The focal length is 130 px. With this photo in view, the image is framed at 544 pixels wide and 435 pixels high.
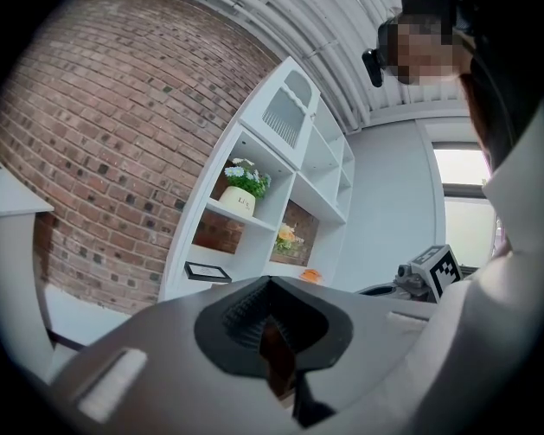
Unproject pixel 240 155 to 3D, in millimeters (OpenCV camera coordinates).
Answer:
(-126, -247, 478)

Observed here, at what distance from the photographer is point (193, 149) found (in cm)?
51.1

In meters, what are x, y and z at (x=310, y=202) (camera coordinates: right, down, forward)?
(0.242, -0.093, 0.809)

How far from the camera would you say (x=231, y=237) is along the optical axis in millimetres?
686

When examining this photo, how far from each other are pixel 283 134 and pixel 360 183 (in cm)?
127.3

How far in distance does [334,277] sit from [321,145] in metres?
1.047

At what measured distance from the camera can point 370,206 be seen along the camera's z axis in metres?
1.143

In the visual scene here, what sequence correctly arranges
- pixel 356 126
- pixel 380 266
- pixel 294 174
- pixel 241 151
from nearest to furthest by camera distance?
pixel 241 151, pixel 294 174, pixel 380 266, pixel 356 126

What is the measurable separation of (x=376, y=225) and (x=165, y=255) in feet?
5.182

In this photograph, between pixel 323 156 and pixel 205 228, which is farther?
pixel 323 156

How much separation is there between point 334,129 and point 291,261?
1.120m

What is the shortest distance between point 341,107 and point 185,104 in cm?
156.8

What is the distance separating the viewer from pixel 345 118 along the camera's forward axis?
4.039ft

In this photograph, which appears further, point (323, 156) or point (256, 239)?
point (323, 156)

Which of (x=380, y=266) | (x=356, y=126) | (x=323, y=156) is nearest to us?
(x=323, y=156)

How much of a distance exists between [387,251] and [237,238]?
1242mm

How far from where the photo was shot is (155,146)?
398mm

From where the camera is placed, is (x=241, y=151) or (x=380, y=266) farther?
(x=380, y=266)

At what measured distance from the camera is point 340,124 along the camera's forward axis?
1.324 m

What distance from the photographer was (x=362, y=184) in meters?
1.262

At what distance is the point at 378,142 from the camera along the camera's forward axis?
123.6cm

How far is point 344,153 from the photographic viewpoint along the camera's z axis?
40.37 inches

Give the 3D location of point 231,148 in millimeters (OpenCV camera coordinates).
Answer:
(-114, -195, 331)
